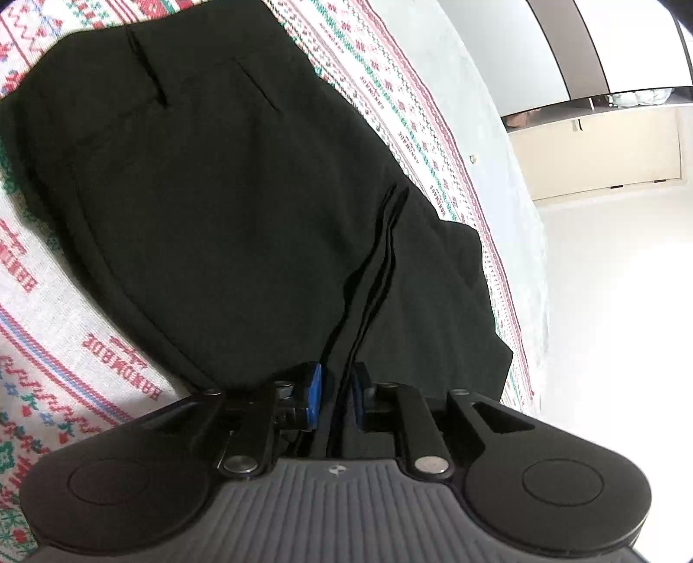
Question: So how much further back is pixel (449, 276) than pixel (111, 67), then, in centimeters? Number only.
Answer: 19.8

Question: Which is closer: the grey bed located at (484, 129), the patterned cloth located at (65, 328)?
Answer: patterned cloth

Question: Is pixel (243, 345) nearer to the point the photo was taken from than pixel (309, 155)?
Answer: yes

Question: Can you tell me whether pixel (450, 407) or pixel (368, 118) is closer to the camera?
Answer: pixel (450, 407)

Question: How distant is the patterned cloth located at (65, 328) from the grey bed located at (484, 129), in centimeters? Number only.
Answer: 87.6

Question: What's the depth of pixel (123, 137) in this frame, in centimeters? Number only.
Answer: 9.1

